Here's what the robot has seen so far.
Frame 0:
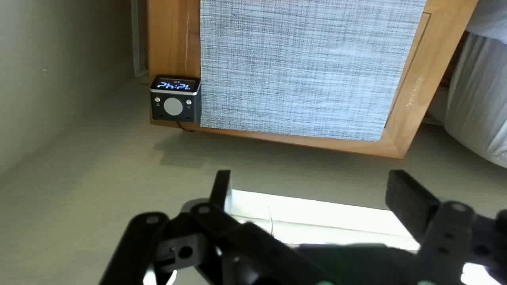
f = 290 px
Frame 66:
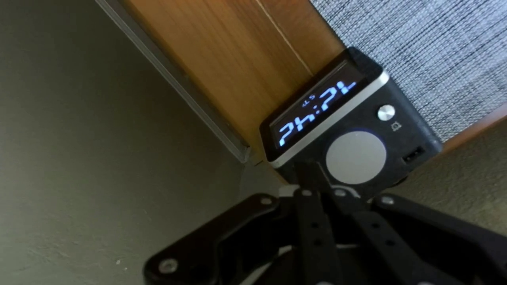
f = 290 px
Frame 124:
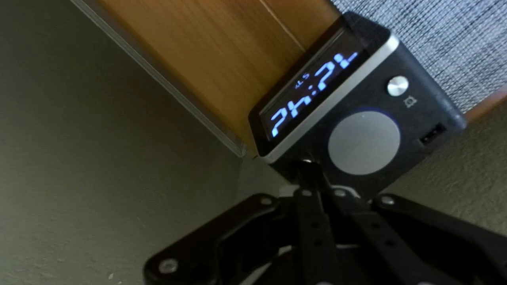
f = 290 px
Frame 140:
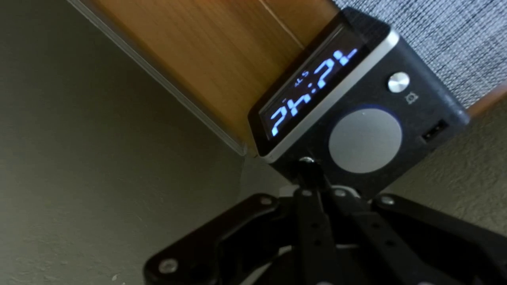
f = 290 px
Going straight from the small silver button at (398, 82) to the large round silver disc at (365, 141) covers 3.4 centimeters.
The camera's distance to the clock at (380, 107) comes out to 15.4 centimeters.
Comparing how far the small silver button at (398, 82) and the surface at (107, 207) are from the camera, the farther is the surface at (107, 207).
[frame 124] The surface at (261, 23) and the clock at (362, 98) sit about 9.3 centimeters from each other.
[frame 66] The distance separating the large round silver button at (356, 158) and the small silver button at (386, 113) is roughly 3.4 centimeters.
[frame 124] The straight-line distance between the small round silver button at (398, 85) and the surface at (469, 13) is 10.0 centimeters.
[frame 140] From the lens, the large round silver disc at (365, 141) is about 16.0 centimeters away.
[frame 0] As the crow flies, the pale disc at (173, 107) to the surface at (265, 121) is 21.5 centimeters.
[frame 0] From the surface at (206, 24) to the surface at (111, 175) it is 39.4 centimeters.
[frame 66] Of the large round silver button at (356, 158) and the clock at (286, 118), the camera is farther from the clock.
